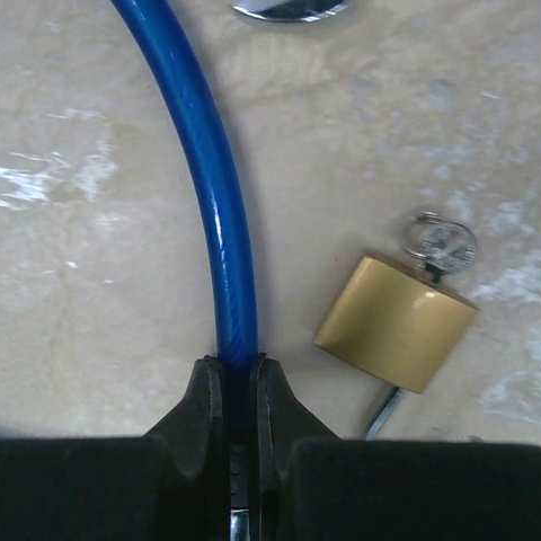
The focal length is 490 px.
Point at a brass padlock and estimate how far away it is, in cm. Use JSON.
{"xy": [397, 324], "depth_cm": 13.9}
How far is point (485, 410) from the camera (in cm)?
15.8
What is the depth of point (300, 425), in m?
0.089
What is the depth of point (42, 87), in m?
0.136
